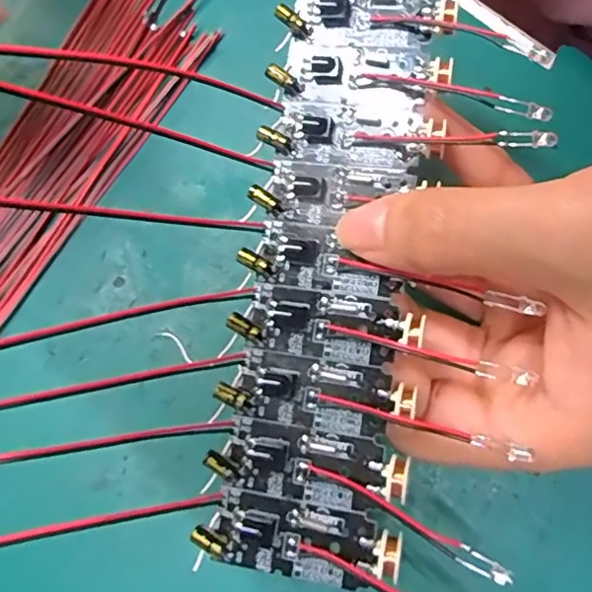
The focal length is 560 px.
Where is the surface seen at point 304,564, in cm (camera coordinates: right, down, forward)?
(0.3, 5.8, 13.3)

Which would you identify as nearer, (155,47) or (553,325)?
(553,325)

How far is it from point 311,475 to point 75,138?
0.478ft

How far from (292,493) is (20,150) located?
154mm

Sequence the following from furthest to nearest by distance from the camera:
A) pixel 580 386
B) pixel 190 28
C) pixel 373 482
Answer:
1. pixel 190 28
2. pixel 373 482
3. pixel 580 386

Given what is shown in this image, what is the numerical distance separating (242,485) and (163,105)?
0.448ft

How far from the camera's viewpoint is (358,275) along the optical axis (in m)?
0.133

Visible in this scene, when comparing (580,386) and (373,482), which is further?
(373,482)

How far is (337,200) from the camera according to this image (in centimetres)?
13.5

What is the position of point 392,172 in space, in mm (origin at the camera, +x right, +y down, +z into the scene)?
(24, -30, 131)

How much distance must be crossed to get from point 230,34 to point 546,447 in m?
0.180

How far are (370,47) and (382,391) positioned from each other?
8.5 cm

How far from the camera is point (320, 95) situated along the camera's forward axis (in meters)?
0.138

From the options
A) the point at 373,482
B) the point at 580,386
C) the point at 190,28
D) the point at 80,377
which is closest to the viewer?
the point at 580,386

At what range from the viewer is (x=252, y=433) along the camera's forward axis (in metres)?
0.139

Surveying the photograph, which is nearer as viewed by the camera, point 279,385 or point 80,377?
point 279,385

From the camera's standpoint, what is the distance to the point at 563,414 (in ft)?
0.365

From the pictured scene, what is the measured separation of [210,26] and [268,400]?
0.490ft

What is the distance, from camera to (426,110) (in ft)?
0.426

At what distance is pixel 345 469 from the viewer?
132mm

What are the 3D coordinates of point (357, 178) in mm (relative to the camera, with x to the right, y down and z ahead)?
(15, -29, 134)

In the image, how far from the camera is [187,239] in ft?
0.638

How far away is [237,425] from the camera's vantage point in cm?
14.0
